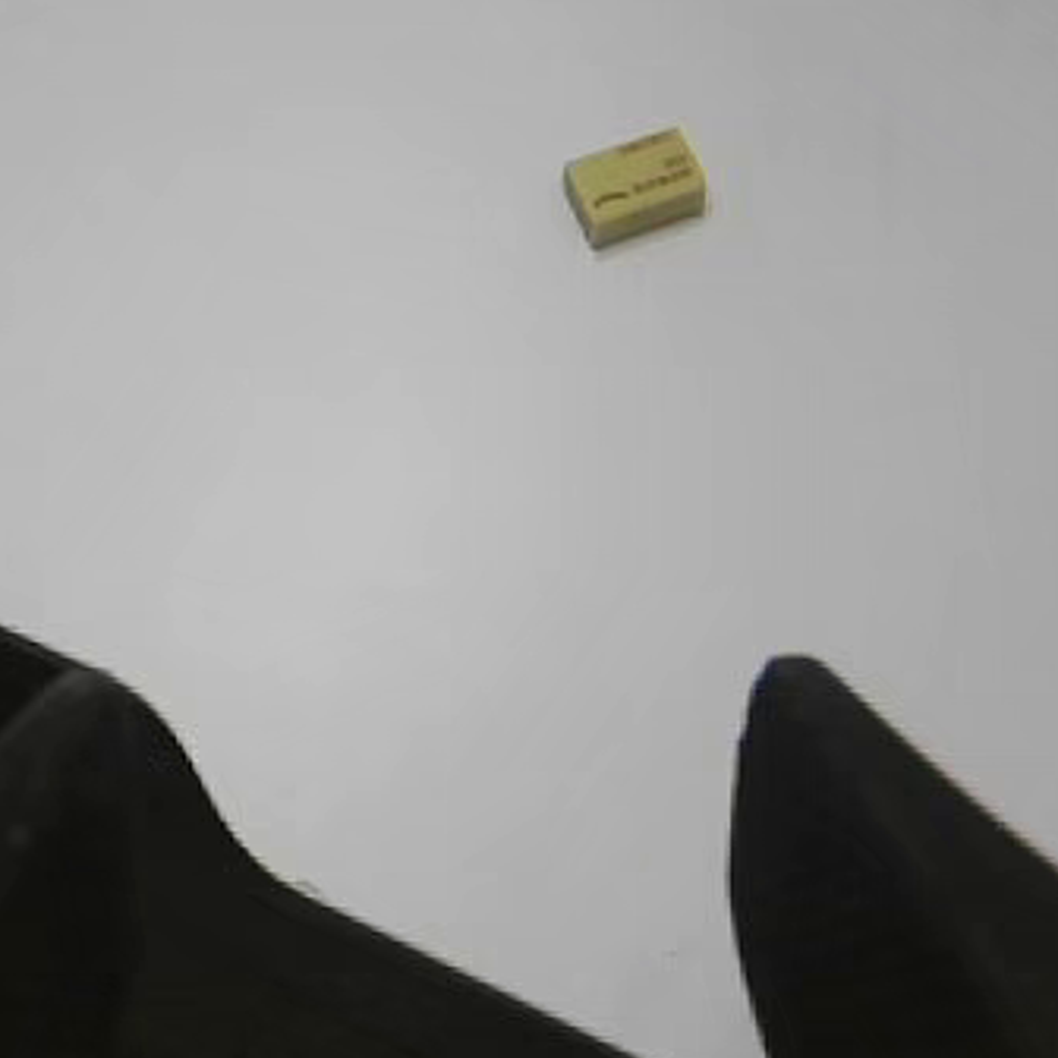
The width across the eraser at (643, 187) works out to 2.3 centimetres.
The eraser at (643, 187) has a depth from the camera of 38.7 centimetres.
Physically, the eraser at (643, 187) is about 3.3 centimetres in length.
